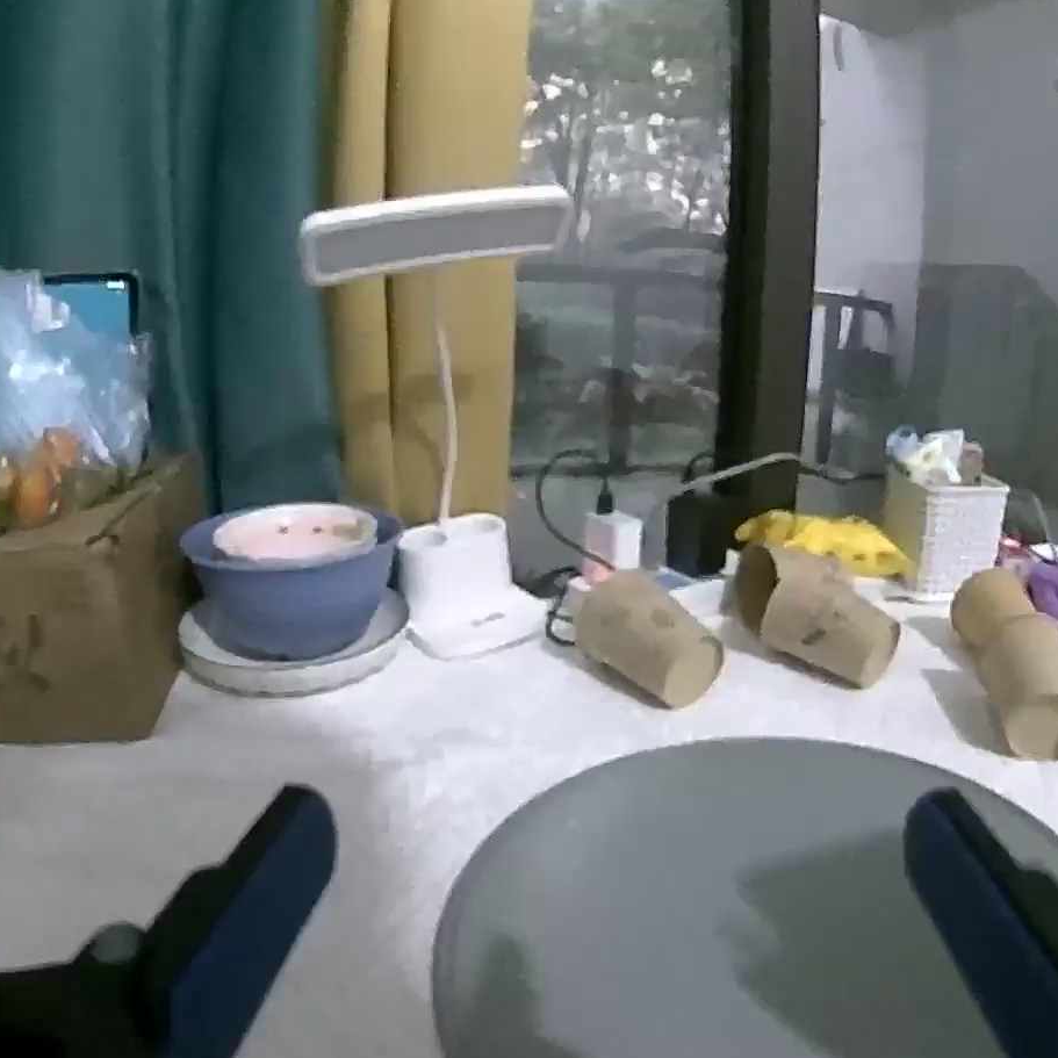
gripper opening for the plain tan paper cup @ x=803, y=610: 7.5 centimetres
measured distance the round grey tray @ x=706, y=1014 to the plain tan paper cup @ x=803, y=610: 32.1 centimetres
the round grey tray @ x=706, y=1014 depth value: 23.5 centimetres
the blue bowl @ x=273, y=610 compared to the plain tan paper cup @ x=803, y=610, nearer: The blue bowl
